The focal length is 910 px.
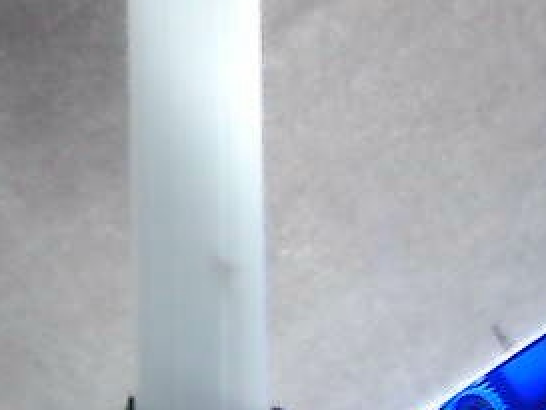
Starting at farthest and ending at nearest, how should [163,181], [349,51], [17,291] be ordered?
[349,51] > [17,291] > [163,181]

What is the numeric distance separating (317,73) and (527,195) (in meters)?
0.09

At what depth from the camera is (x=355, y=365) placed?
0.33 m

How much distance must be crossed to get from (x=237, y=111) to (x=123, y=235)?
8.69 inches

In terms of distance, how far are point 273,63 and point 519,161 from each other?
3.84 inches

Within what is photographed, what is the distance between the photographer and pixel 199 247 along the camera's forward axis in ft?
0.37

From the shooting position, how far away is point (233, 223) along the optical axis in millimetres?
113

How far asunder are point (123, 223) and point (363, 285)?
9.1 cm

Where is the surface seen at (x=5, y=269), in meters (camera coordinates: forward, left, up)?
(0.322, 0.097, -0.023)

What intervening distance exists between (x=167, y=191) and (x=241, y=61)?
0.02m

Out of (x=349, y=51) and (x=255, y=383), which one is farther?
(x=349, y=51)

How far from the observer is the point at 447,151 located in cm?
34.3

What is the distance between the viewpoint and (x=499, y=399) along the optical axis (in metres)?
0.95

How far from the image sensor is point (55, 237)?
0.33 metres

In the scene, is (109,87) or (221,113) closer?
(221,113)

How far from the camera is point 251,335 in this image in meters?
0.11

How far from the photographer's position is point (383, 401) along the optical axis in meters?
0.33

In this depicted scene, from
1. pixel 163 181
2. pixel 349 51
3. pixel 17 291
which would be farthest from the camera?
pixel 349 51

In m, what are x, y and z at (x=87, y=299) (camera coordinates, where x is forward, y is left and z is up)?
(0.323, 0.067, -0.034)

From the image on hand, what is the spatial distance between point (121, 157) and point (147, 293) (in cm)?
22.3

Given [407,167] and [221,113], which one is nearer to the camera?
[221,113]

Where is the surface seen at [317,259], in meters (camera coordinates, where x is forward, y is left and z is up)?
(0.333, -0.016, -0.020)

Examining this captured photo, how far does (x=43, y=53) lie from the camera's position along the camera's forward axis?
33.4cm
